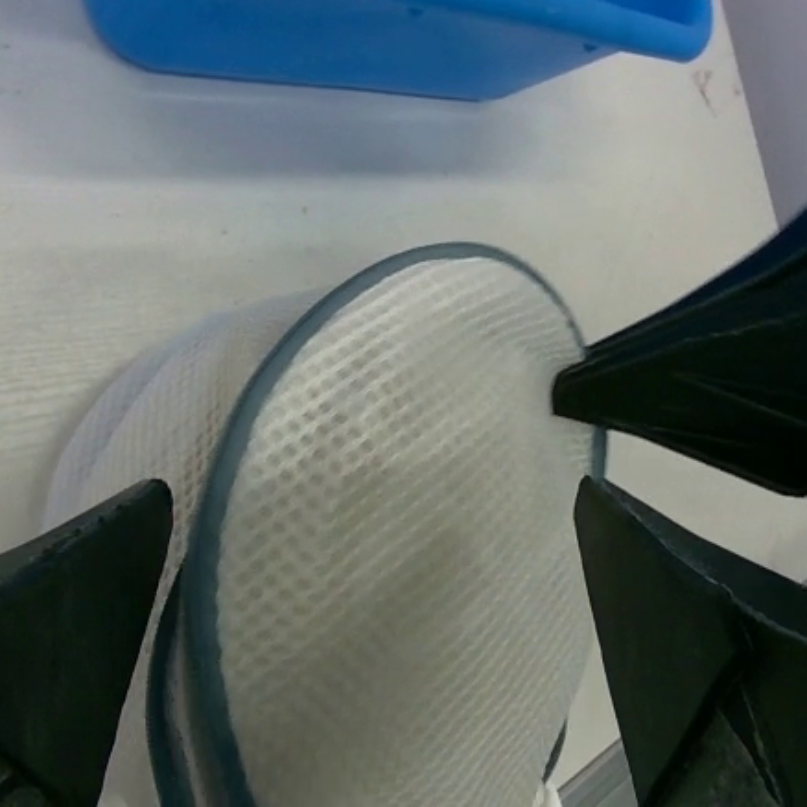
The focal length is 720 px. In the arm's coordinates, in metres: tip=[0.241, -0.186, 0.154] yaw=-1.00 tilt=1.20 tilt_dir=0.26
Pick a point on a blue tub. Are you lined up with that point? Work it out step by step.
Blue tub: pixel (441, 10)
Where the gripper would land if it went straight down: (354, 492)
Offset right in the image ≈ 0.044 m
Offset up in the image ≈ 0.162 m
Image right, in the arm's axes = (cos(yaw), sin(yaw)) = (cos(-1.00), sin(-1.00)) = (0.540, -0.841)
Image up, in the arm's axes = (-sin(yaw), cos(yaw)) = (0.841, 0.540)
Move = offset right · image right + offset up · image up = 0.044 · (0.540, -0.841) + 0.162 · (0.841, 0.540) = (0.160, 0.050) m
Goal = tip + move = (0.241, -0.186) + (0.160, 0.050) = (0.401, -0.136) m
Length of the move = √(0.160² + 0.050²) = 0.168 m
Lined up (within 0.02 m)? 0.168 ≥ 0.02, so no
